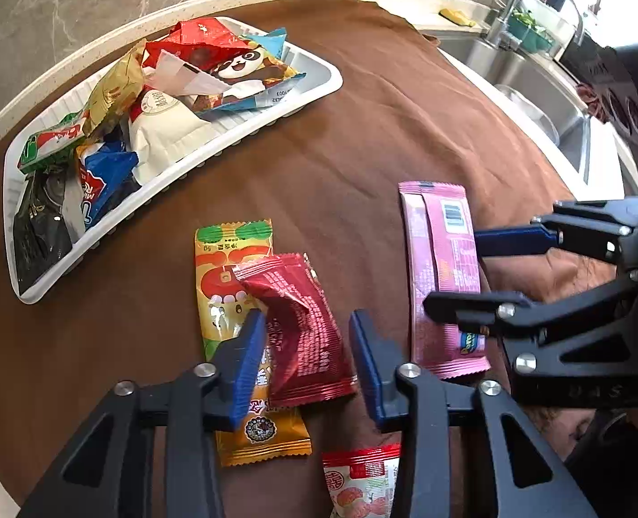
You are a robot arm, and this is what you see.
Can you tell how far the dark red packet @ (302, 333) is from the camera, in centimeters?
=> 11.0 centimeters
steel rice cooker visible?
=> No
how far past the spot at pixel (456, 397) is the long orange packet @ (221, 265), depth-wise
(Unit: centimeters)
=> 6.3 centimeters
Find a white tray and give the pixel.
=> (316, 90)
